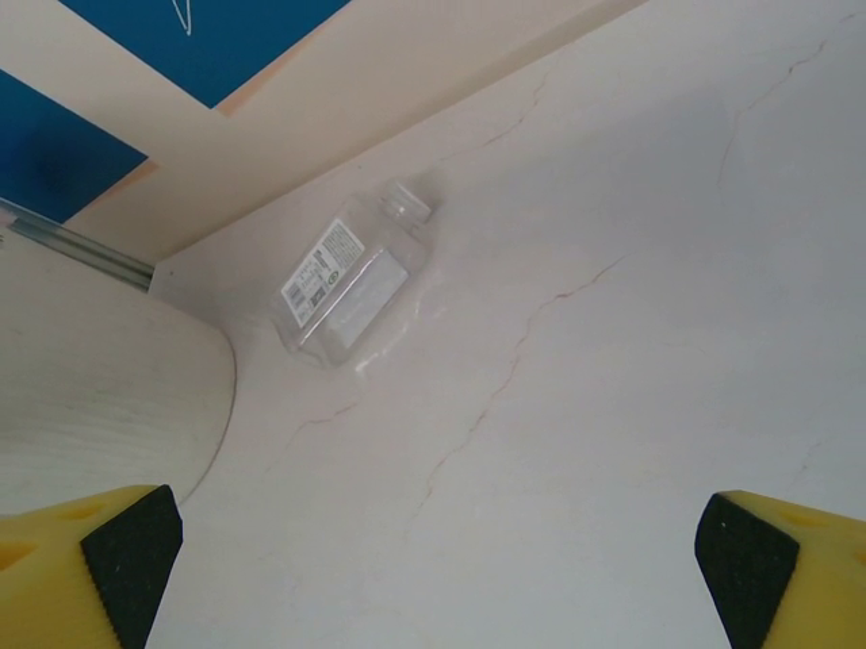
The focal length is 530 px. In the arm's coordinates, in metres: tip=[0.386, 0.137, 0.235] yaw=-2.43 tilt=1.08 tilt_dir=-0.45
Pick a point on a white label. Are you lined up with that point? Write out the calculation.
White label: pixel (338, 249)
Spot straight below the gripper: (710, 566)
Error right in the image: about -0.222 m
Error up in the image: about 0.243 m
Image right, in the arm's axes = (cos(yaw), sin(yaw)) = (cos(-2.43), sin(-2.43)) = (-0.757, -0.653)
Image up, in the arm's axes = (-sin(yaw), cos(yaw)) = (0.653, -0.757)
Move = error right * image right + error up * image up = -0.222 * (-0.757, -0.653) + 0.243 * (0.653, -0.757) = (0.327, -0.039) m
Target = tip + move = (0.386, 0.137) + (0.327, -0.039) = (0.713, 0.098) m
Distance to move = sqrt(0.327^2 + (-0.039)^2) = 0.329 m
Lined up (within 0.02 m)? 0.329 >= 0.02, so no
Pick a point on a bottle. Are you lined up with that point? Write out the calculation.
Bottle: pixel (368, 253)
Spot straight below the gripper: (710, 566)
Error right in the image: about -0.187 m
Error up in the image: about 0.224 m
Image right, in the arm's axes = (cos(yaw), sin(yaw)) = (cos(-2.43), sin(-2.43)) = (-0.757, -0.653)
Image up, in the arm's axes = (-sin(yaw), cos(yaw)) = (0.653, -0.757)
Move = error right * image right + error up * image up = -0.187 * (-0.757, -0.653) + 0.224 * (0.653, -0.757) = (0.288, -0.047) m
Target = tip + move = (0.386, 0.137) + (0.288, -0.047) = (0.674, 0.090) m
Distance to move = sqrt(0.288^2 + (-0.047)^2) = 0.292 m
Lined up (within 0.02 m)? 0.292 >= 0.02, so no
